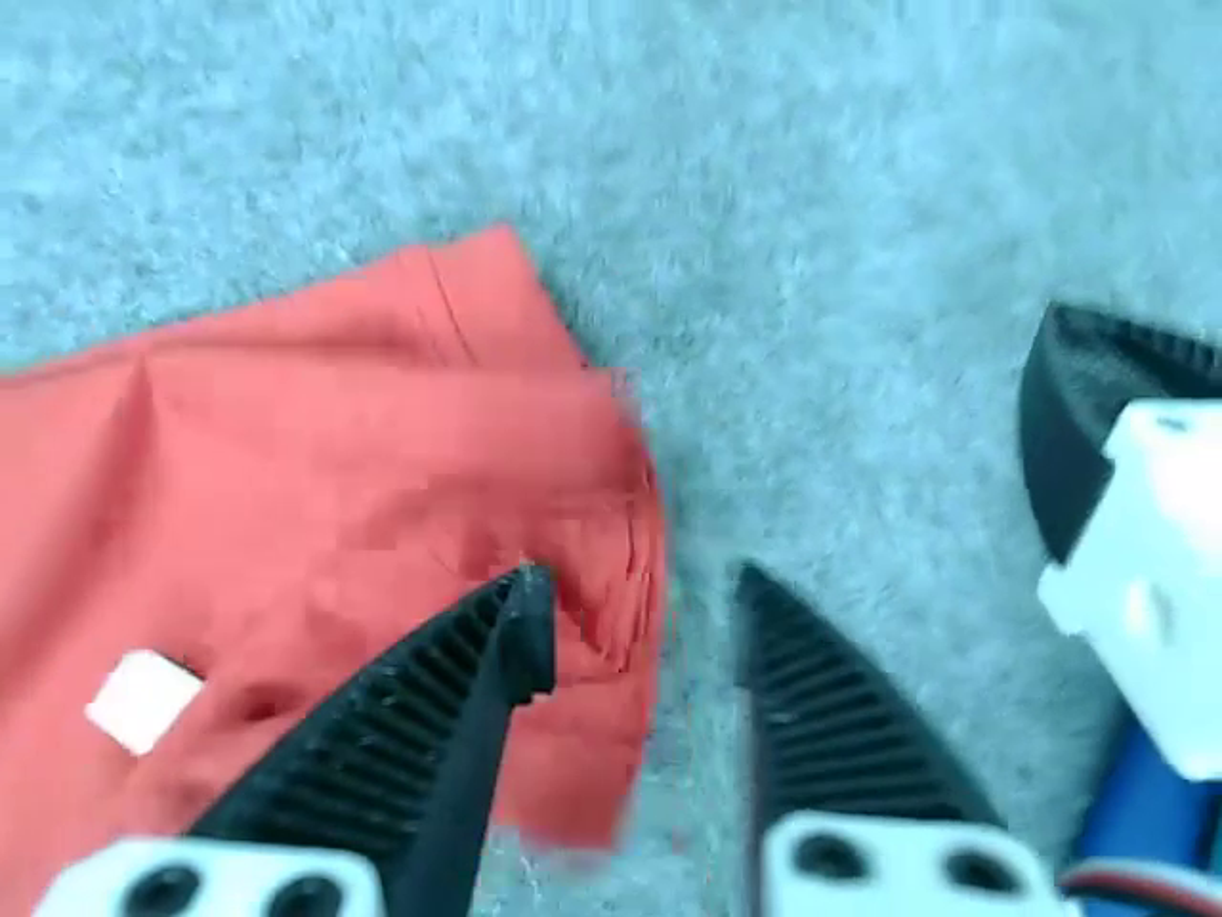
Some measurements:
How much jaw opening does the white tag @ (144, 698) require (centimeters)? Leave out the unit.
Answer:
2
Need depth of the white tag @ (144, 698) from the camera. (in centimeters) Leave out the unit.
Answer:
20
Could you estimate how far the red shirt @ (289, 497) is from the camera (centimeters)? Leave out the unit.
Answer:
21
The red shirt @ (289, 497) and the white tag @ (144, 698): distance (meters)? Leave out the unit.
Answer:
0.05
